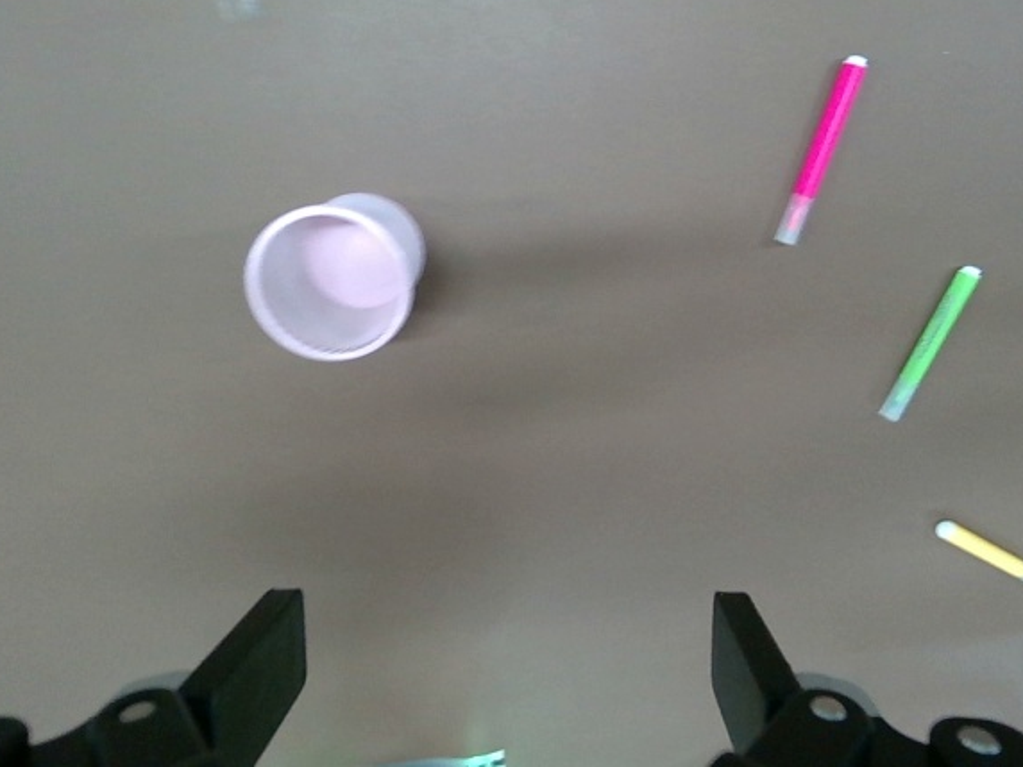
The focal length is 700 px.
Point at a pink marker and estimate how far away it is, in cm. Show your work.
Pixel: (853, 70)
Edges: (785, 244), (858, 56)
Apparent span = sqrt((858 - 785)^2 + (244 - 56)^2) = 202 px
Physical span ≈ 13.2 cm
Distance from the camera = focal length * physical span / apparent span = 700 * 13.2 / 202 = 45.7 cm
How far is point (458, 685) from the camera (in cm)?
62.6
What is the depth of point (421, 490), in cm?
55.0
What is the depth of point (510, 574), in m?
0.587
